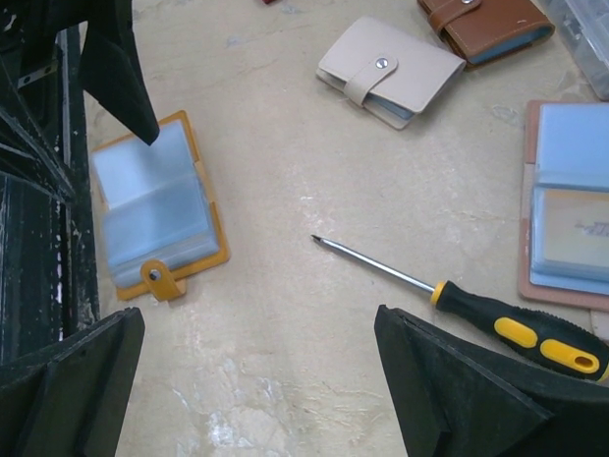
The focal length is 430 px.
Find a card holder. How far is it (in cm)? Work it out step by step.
Position in the image: (391, 71)
Edge pixels: (365, 108), (409, 35)
Size in the image = √((409 - 365)² + (108 - 35)²) = 85 px
Real size ≈ 7.3 cm
Depth = focal length · real size / size in the image = 430 · 7.3 / 85 = 36.9 cm
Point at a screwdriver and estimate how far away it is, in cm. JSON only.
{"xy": [542, 336], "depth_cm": 24.9}
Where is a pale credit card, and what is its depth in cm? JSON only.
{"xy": [608, 230], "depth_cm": 27.5}
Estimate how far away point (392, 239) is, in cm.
32.5
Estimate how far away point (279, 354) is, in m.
0.313
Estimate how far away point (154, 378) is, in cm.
33.1
